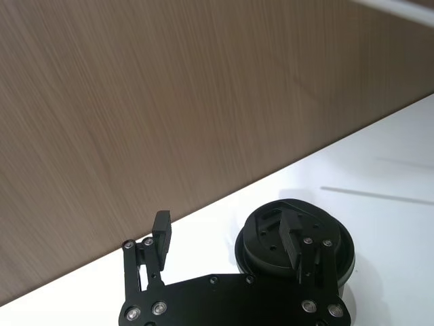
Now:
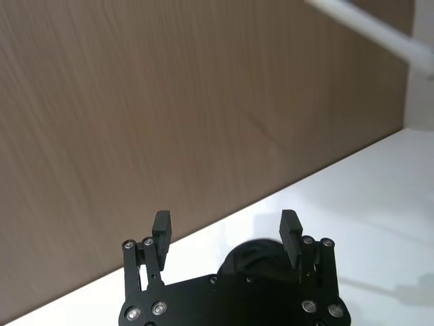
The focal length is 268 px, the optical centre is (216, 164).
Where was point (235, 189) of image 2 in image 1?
[258, 157]
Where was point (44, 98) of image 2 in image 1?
[53, 61]
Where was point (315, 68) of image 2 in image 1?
[346, 18]
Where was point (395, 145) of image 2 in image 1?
out of view
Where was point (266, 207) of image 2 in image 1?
[291, 175]
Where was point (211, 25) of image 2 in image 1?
out of view
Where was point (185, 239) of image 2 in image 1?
[205, 209]
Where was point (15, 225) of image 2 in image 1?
[37, 194]
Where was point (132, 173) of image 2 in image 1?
[149, 140]
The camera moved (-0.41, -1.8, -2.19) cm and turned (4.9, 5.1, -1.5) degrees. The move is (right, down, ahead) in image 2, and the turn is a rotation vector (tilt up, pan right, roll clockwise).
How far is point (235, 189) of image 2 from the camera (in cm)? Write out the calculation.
Same point in image 1: (258, 157)
Lens distortion: small
Corrected for the turn = (258, 157) rotated by (-4.9, -5.1, 1.5) degrees = (234, 181)
Shift in y = 181 - 189 = -8 px, too small to triangulate
Estimated depth ≈ 49.1 cm
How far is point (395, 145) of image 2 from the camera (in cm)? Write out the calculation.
Same point in image 1: out of view, so can't triangulate
Estimated depth ≈ 63.8 cm
